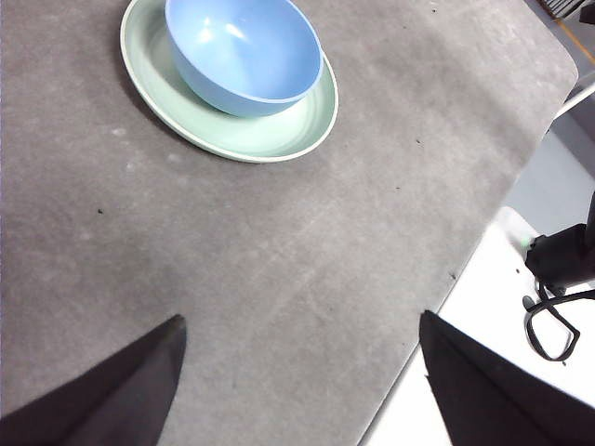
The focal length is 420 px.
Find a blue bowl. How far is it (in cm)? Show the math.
Position in the image: (248, 55)
Opposite edges: (173, 58), (322, 58)
Size in pixels = 322 - 173 = 149 px
Real size ~ 13.5 cm
Depth = focal length * real size / size in pixels = 420 * 13.5 / 149 = 38.1 cm
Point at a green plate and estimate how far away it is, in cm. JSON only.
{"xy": [282, 137], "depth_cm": 40.0}
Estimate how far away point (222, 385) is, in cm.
29.3
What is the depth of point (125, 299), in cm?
28.6
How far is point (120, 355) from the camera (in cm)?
9.7
